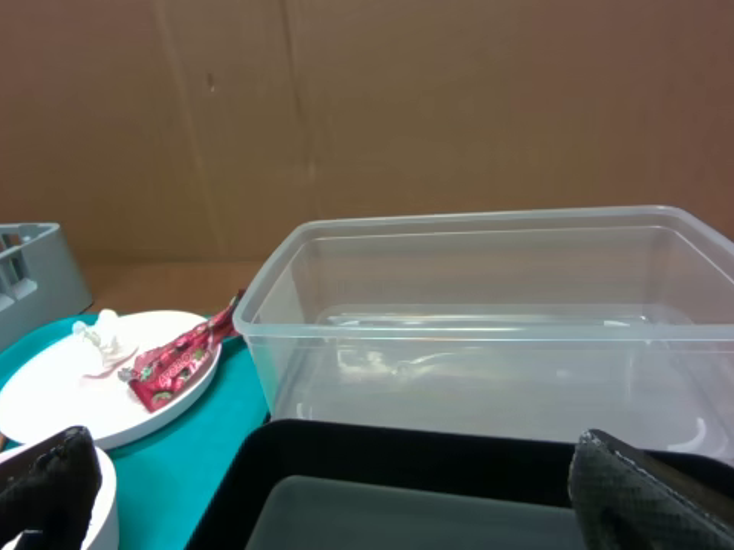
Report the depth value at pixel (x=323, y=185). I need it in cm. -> 60.8 cm.
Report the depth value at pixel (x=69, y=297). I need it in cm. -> 55.0 cm.
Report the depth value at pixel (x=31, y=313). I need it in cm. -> 50.1 cm.
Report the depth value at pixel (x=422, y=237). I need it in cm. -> 43.8 cm.
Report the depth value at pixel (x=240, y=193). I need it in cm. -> 62.7 cm.
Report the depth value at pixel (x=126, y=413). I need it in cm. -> 38.6 cm.
